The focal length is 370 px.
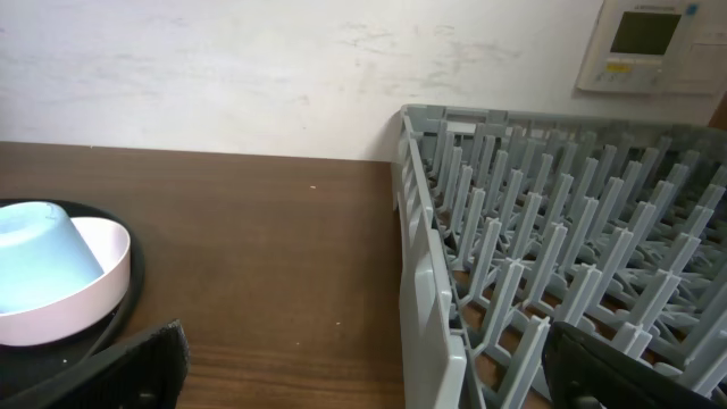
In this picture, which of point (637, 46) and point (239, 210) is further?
point (637, 46)

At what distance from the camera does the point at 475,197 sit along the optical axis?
13.47 inches

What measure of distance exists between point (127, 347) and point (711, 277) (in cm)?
52.4

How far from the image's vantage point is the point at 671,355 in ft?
0.960

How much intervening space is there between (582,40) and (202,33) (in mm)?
545

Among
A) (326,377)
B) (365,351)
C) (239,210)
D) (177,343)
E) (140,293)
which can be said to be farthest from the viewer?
(239,210)

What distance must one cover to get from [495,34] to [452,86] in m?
0.091

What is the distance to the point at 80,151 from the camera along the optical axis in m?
0.596

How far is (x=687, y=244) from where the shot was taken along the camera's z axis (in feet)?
0.943

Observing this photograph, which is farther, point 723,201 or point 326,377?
point 723,201

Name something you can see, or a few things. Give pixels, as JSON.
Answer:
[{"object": "grey rack", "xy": [534, 227]}]

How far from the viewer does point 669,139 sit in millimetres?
501

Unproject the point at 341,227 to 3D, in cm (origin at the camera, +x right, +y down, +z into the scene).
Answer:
(-2.3, 3.0, 44.6)

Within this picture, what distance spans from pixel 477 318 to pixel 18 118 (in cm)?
75.5

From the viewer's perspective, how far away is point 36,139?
0.615 metres

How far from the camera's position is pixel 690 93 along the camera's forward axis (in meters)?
0.556

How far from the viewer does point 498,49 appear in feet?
1.745

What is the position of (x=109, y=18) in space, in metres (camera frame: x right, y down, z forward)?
(-0.357, -0.263, 0.519)
